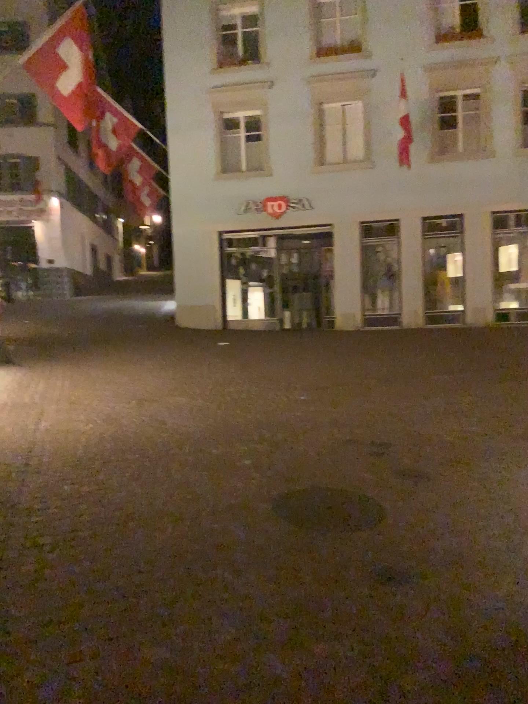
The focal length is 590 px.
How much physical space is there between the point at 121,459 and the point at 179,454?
46 centimetres

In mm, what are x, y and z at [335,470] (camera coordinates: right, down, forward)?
(545, 945, 4395)

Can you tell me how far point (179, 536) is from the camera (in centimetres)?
334

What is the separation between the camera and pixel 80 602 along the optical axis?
2674mm

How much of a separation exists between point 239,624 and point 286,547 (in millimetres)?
746

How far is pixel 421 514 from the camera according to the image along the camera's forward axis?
362cm

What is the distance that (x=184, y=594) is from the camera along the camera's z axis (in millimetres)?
2744

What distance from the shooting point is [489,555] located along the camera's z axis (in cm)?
312

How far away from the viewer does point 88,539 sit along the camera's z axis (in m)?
3.29

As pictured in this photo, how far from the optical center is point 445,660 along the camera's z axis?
2.26 meters

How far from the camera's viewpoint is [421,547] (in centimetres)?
320

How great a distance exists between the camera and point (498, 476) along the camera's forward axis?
166 inches

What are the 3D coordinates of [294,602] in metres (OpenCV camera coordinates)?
(0.14, 1.18, 2.67)

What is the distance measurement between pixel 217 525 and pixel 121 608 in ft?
3.06

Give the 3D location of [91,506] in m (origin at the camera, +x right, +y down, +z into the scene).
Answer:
(-1.10, 1.03, 3.75)
